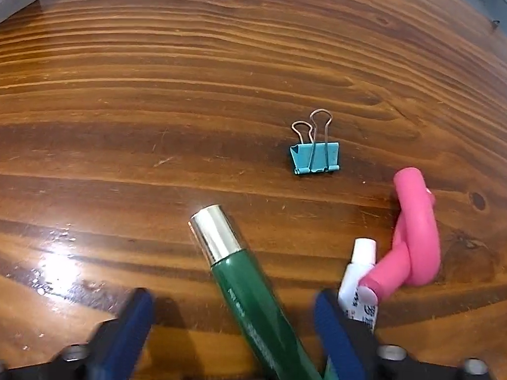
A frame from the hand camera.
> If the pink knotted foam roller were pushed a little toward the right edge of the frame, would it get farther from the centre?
yes
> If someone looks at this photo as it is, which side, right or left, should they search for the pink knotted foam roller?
right
